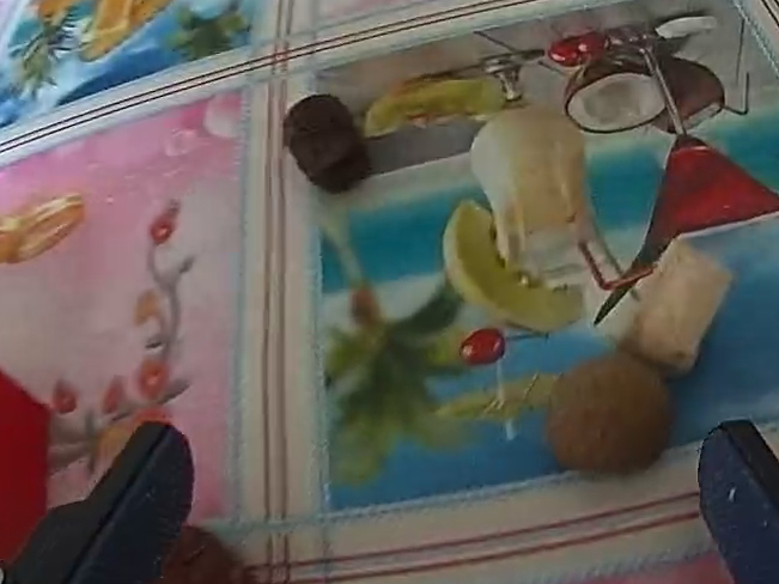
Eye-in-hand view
To place the brown kiwi at the horizontal centre of the image, should we move it left or right? Left.
I'm curious, is the brown kiwi wider than 42 mm? Return a boolean. False
